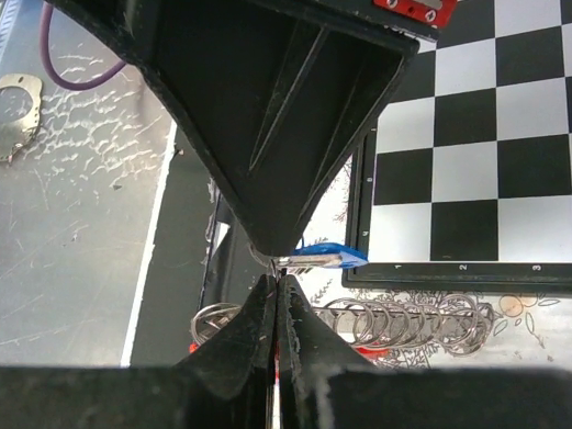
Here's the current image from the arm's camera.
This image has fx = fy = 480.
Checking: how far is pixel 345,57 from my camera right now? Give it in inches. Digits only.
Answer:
5.0
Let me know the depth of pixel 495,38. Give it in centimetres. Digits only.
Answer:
29.5
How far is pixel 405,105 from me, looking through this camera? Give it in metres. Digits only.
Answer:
0.307
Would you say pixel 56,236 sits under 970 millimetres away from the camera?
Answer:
yes
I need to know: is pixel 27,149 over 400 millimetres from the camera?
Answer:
yes
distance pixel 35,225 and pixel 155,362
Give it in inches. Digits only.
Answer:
8.7
